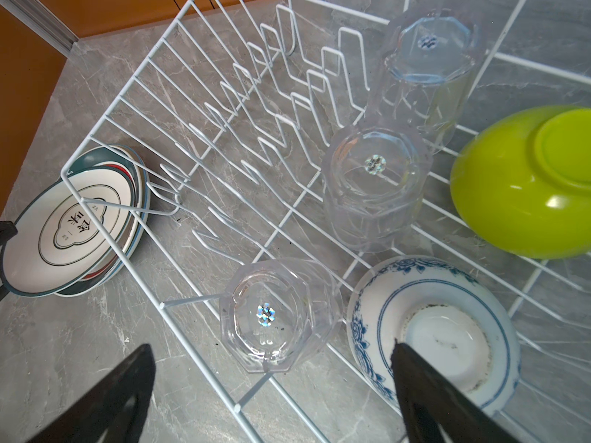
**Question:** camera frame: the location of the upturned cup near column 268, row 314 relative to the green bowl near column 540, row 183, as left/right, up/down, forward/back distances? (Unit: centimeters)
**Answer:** 17.7 to the left, 7.9 down and 0.1 back

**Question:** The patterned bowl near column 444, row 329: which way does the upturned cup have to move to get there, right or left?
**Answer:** right

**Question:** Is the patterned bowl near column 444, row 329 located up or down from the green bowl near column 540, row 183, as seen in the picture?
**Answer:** down

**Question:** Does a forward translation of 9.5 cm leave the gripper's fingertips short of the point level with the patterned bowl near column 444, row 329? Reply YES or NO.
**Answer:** NO.

